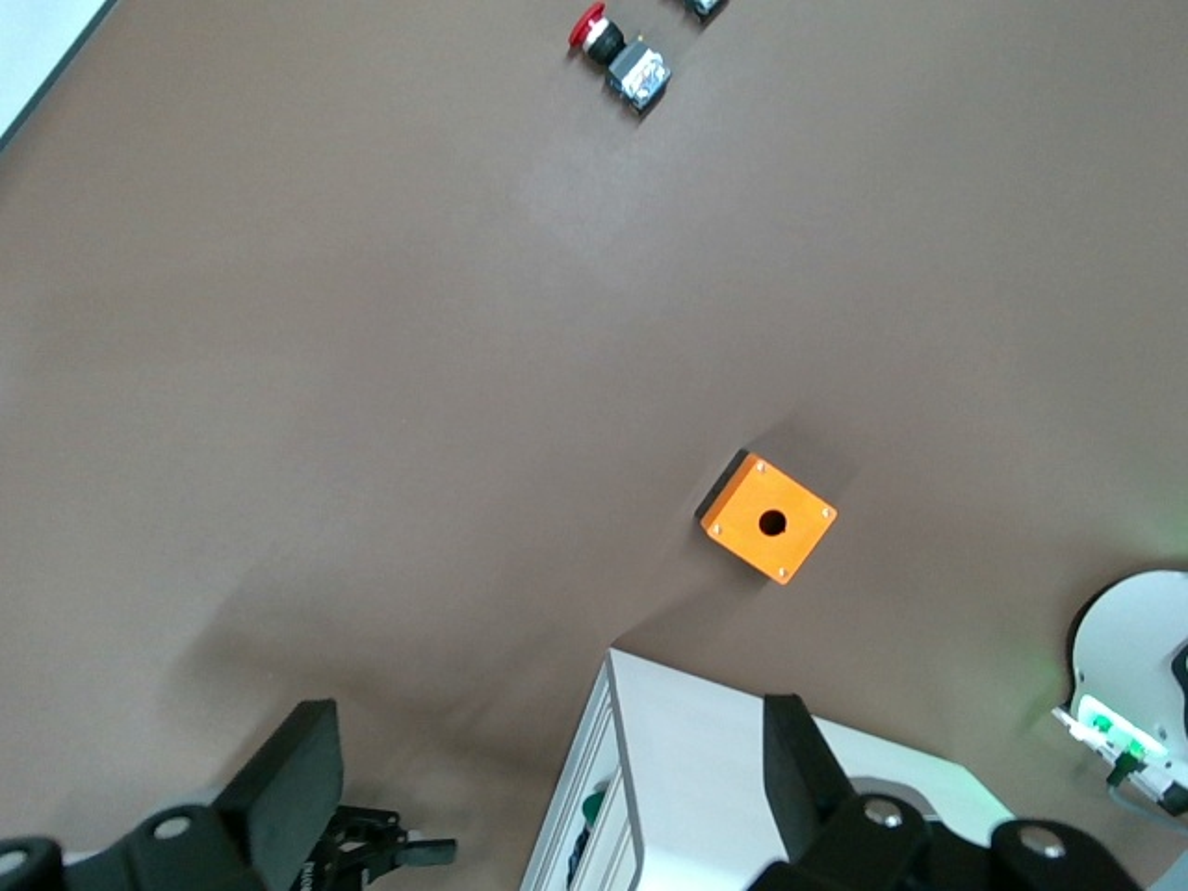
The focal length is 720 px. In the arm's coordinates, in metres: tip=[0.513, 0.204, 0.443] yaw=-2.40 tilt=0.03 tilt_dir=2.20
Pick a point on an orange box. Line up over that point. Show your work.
Orange box: at (756, 511)
Spot straight below the gripper: (581, 442)
Offset right in the picture: about 0.134 m
Offset up in the picture: about -0.049 m
Picture right, in the arm's axes = (cos(yaw), sin(yaw)) = (cos(-2.40), sin(-2.40)) = (-0.737, -0.675)
Picture up, in the arm's axes = (-sin(yaw), cos(yaw)) = (0.675, -0.737)
Move = offset right * picture right + offset up * picture up = 0.134 * (-0.737, -0.675) + (-0.049) * (0.675, -0.737) = (-0.132, -0.054) m
Target = tip + move = (0.513, 0.204) + (-0.132, -0.054) = (0.381, 0.150) m
Length of the move = sqrt((-0.132)^2 + (-0.054)^2) = 0.143 m
Lined up already (within 0.02 m)? 0.143 >= 0.02, so no
